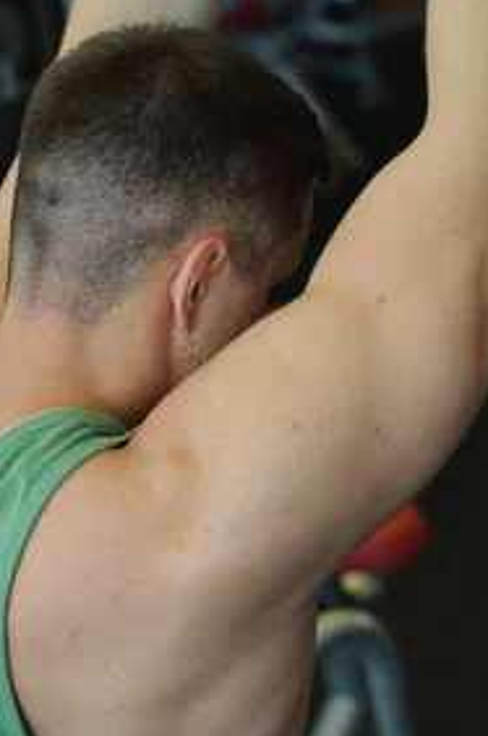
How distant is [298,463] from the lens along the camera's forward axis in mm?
945

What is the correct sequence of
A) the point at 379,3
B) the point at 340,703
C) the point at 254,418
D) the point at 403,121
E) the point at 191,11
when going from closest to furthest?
the point at 254,418 → the point at 191,11 → the point at 340,703 → the point at 403,121 → the point at 379,3

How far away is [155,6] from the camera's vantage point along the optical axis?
4.47 ft

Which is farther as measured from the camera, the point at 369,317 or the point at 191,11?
the point at 191,11

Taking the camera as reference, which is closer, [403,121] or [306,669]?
[306,669]

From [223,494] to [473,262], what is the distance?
0.60 ft

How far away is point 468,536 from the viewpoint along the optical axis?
11.0 feet

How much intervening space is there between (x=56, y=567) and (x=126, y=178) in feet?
0.75

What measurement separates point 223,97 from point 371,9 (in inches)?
248

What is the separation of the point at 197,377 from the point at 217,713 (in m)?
0.19

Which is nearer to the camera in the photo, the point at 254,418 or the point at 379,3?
the point at 254,418

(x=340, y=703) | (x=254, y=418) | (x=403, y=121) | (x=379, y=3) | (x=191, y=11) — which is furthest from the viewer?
(x=379, y=3)

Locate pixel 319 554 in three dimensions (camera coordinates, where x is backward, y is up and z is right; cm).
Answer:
(-99, -10, 4)

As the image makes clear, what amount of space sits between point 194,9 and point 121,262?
0.38 m

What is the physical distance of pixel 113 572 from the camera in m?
0.99

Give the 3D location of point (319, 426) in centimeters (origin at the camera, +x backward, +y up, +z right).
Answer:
(-94, -3, 4)

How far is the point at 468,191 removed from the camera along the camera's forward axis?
98 cm

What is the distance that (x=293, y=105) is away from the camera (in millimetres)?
1108

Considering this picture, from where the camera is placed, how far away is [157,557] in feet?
3.20

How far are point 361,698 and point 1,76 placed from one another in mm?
2919

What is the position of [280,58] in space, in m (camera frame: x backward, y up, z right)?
(-5.71, 0.98, 0.12)

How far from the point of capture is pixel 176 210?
105 centimetres

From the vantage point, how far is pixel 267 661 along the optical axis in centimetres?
103
